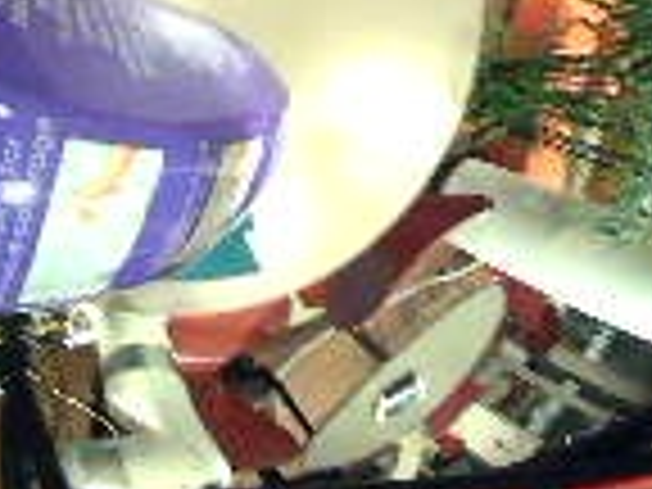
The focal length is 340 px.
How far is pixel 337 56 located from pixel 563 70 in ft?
4.059

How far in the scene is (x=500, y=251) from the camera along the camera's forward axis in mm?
1847

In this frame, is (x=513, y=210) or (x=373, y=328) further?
(x=373, y=328)

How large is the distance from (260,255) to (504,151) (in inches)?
85.94

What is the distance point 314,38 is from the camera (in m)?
0.377

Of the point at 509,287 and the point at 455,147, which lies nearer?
the point at 455,147

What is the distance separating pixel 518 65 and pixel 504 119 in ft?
0.801

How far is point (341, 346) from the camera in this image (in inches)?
99.66

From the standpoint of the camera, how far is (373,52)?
44.1 centimetres

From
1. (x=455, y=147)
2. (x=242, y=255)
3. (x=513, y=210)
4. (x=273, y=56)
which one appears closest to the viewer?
(x=242, y=255)

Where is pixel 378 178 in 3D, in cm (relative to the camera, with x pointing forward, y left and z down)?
(57.4, -8.7, -10.3)

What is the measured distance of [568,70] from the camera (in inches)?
43.93

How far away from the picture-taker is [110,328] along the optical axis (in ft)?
1.452

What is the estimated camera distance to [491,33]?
5.712 feet

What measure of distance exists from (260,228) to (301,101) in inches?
7.30

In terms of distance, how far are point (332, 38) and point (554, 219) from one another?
1672 mm

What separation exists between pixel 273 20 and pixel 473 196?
780mm

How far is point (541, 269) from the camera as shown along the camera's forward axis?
1.679 m

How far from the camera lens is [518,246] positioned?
5.741ft

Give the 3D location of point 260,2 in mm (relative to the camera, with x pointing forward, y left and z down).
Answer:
(312, 70, -266)

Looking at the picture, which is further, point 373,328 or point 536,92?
point 373,328

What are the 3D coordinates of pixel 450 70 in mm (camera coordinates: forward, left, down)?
(560, -240, -289)

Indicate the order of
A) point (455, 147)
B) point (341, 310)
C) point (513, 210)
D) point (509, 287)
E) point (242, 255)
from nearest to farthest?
1. point (242, 255)
2. point (341, 310)
3. point (513, 210)
4. point (455, 147)
5. point (509, 287)
